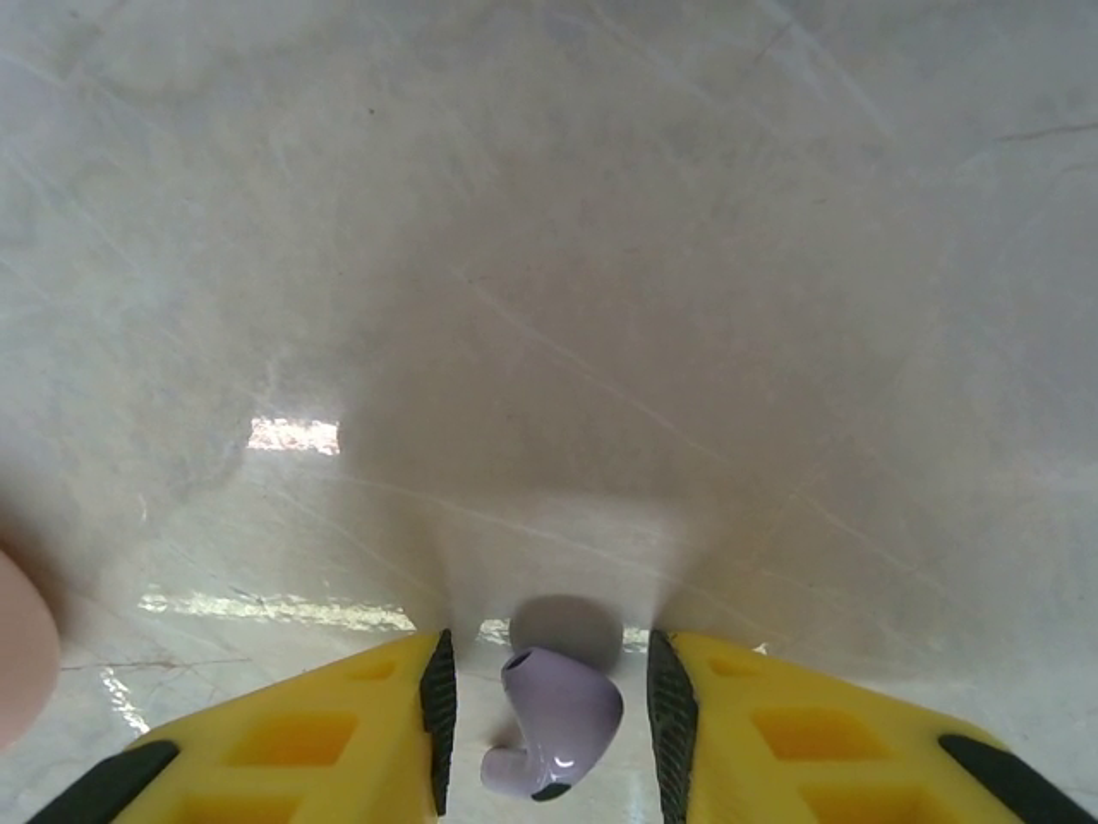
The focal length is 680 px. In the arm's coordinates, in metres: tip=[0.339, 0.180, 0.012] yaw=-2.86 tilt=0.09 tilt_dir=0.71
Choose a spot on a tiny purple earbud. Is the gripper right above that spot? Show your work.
Tiny purple earbud: at (567, 704)
Going straight down, the gripper lands at: (551, 668)
Gap right in the image ≈ 0.002 m
Gap up in the image ≈ 0.000 m
Image right, in the arm's axes = (cos(yaw), sin(yaw)) = (cos(-2.86), sin(-2.86)) = (-0.961, -0.278)
Image up, in the arm's axes = (-sin(yaw), cos(yaw)) = (0.278, -0.961)
Move = gap right × image right + gap up × image up = 0.002 × (-0.961, -0.278) + 0.000 × (0.278, -0.961) = (-0.002, -0.001) m
New position = tip + move = (0.339, 0.180) + (-0.002, -0.001) = (0.337, 0.179) m
Distance to move = √((-0.002)² + (-0.001)²) = 0.002 m
Lined up (within 0.02 m)? 0.002 < 0.02, so yes
